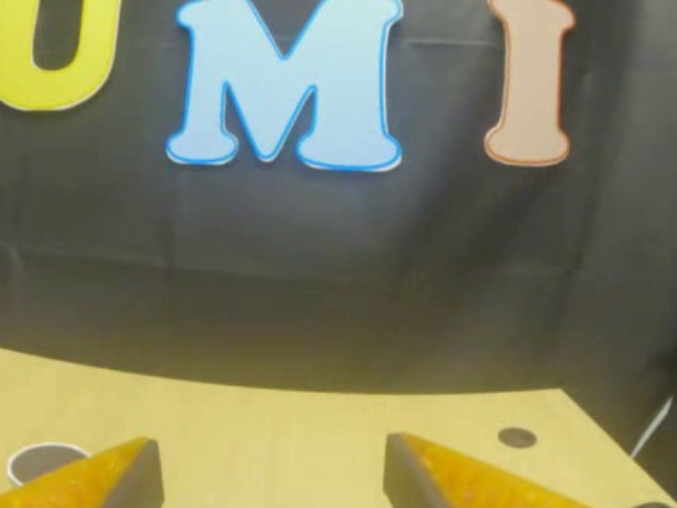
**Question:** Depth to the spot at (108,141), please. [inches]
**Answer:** It's about 27.4 inches away.

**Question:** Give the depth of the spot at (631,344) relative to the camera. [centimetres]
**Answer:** 71.1 centimetres, roughly.

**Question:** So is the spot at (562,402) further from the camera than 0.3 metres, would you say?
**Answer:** Yes.

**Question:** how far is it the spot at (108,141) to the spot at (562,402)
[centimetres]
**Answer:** roughly 83.4 centimetres

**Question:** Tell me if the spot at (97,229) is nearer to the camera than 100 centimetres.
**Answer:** Yes.

